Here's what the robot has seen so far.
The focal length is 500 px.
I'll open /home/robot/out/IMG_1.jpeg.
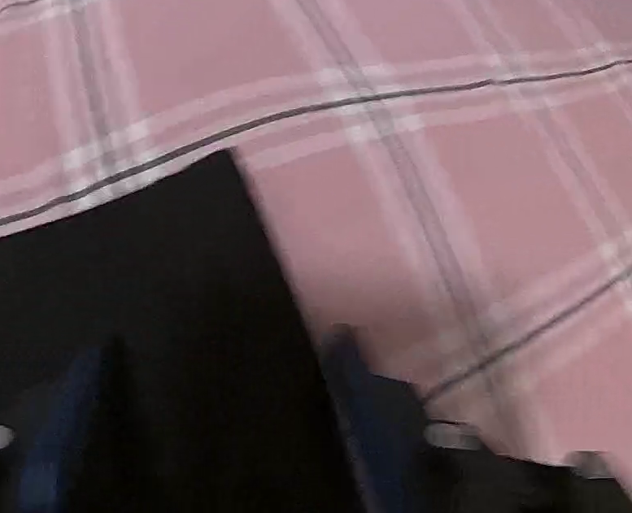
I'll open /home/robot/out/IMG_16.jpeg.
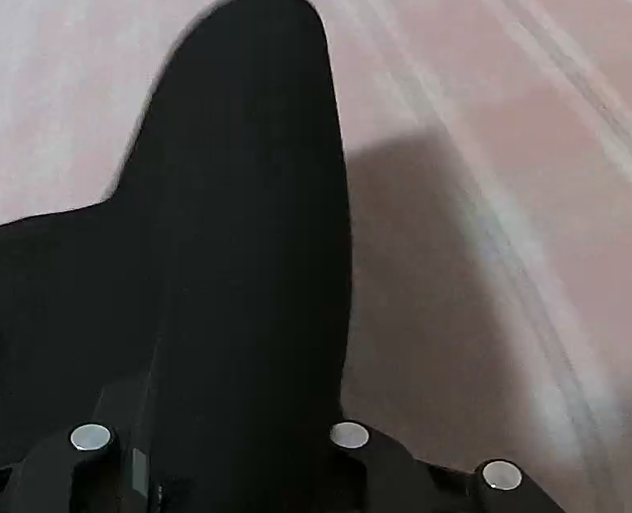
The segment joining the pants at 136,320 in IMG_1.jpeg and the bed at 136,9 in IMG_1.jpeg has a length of 10 cm.
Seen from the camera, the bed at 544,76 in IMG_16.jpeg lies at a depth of 19 cm.
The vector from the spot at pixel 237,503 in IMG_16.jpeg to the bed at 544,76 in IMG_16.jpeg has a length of 20 cm.
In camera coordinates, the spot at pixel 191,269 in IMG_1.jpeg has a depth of 11 cm.
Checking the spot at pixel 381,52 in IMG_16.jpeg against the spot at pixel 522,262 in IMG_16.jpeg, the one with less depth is the spot at pixel 522,262 in IMG_16.jpeg.
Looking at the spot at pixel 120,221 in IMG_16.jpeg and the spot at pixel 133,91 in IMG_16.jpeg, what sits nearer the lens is the spot at pixel 120,221 in IMG_16.jpeg.
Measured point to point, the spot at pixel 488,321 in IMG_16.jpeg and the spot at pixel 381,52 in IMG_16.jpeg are 14 cm apart.
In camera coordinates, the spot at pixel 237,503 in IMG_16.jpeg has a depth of 8 cm.
